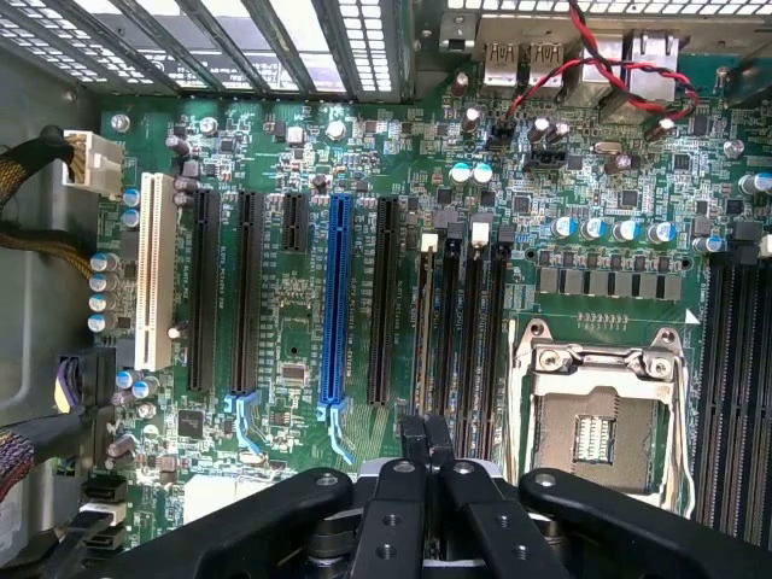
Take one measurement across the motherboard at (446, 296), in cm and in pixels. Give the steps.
Physical span ≈ 27.1 cm
Opposite edges: (93, 317), (708, 282)
Span in the image = sqrt((708 - 93)^2 + (317 - 282)^2) = 616 px
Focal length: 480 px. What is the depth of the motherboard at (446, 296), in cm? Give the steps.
Depth = focal length * physical span / span in the image = 480 * 27.1 / 616 = 21.1 cm
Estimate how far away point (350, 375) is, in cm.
21.4
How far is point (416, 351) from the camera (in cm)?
20.9
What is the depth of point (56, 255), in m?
0.202
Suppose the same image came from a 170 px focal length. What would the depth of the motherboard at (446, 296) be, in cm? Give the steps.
Depth = focal length * physical span / span in the image = 170 * 27.1 / 616 = 7.5 cm
